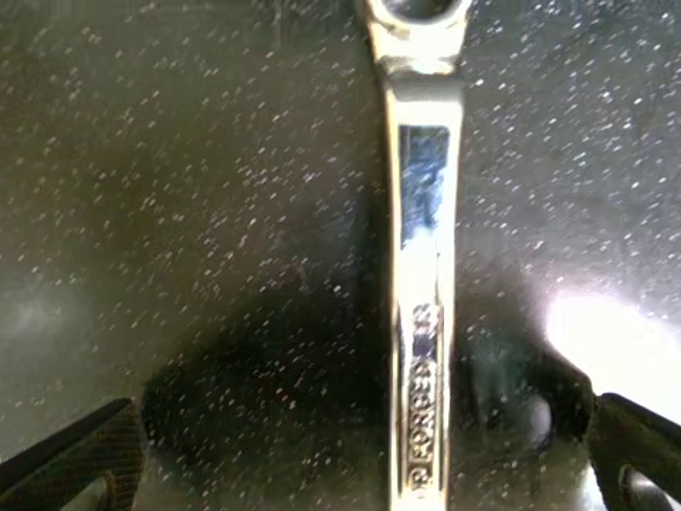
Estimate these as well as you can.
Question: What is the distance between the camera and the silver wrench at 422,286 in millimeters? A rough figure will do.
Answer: 94 millimetres

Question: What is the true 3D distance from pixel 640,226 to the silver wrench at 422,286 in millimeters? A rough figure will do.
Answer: 49 millimetres

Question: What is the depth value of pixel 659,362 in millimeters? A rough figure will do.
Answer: 96 millimetres

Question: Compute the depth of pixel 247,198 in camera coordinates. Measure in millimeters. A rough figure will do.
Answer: 101 millimetres

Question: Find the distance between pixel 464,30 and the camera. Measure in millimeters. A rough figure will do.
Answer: 97 millimetres

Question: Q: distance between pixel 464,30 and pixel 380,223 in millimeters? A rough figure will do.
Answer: 45 millimetres

